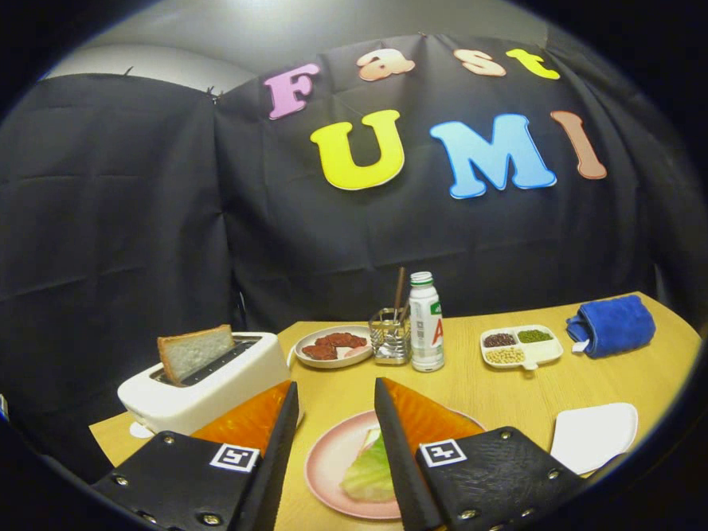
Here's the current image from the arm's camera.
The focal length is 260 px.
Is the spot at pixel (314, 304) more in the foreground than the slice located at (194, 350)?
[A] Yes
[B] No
[B]
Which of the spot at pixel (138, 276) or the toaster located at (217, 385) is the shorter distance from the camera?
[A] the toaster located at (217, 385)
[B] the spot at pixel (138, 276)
[A]
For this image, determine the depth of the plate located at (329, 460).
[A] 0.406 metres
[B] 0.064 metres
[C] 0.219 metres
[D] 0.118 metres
[C]
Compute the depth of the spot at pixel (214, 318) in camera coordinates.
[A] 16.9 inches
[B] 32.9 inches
[B]
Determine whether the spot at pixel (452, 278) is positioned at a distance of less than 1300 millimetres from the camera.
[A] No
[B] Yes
[B]
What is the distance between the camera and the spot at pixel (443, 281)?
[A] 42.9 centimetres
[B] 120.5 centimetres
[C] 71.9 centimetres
[C]
